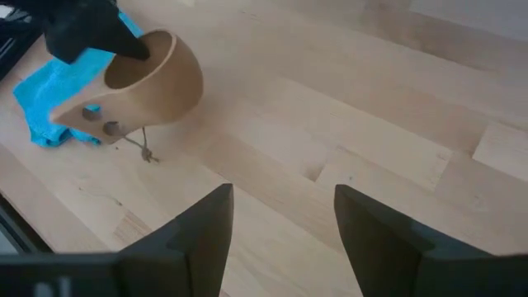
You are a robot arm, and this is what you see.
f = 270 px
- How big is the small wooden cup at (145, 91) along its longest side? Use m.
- Approx. 0.14 m.
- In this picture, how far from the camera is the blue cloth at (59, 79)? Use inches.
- Approx. 17 in.
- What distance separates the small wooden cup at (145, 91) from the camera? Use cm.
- Approx. 24 cm.
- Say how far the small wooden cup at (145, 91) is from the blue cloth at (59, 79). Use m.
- Approx. 0.29 m.
